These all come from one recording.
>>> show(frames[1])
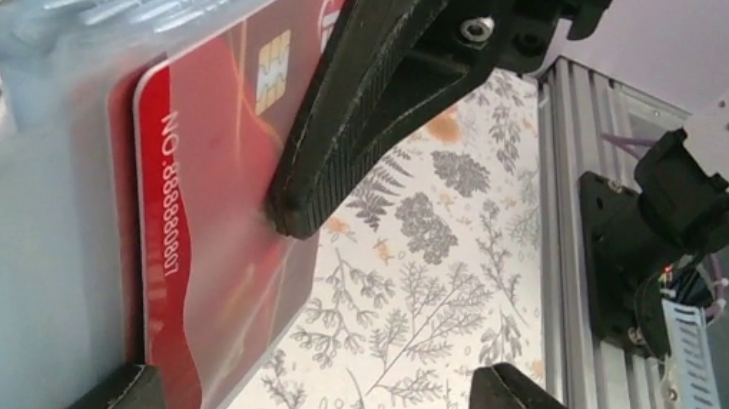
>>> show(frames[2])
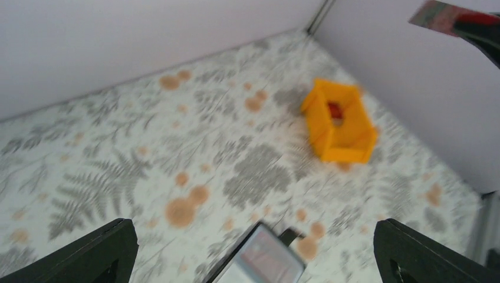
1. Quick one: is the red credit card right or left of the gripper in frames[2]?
right
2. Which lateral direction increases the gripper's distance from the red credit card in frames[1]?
right
